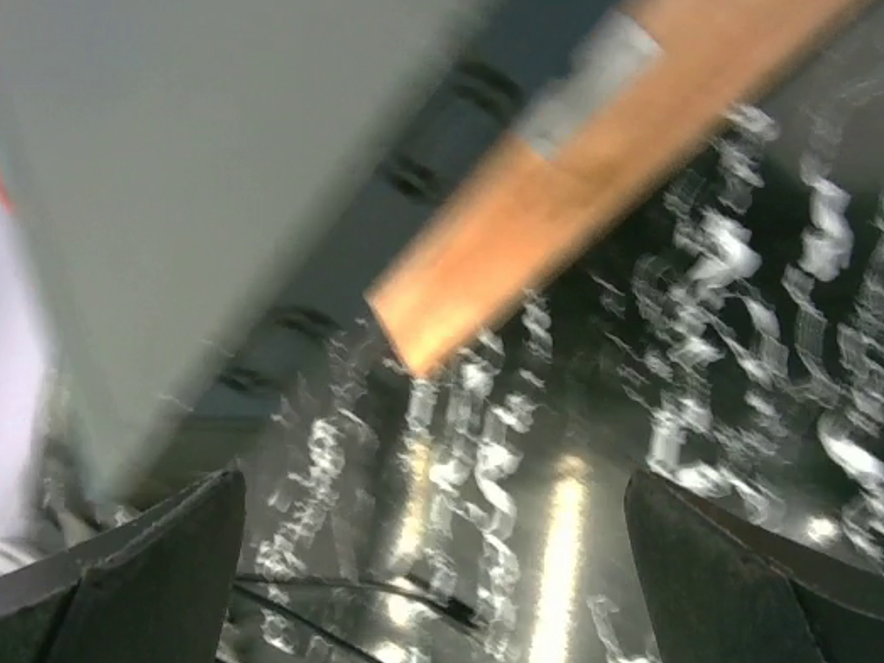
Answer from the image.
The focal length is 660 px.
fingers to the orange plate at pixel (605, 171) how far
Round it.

roughly 35cm

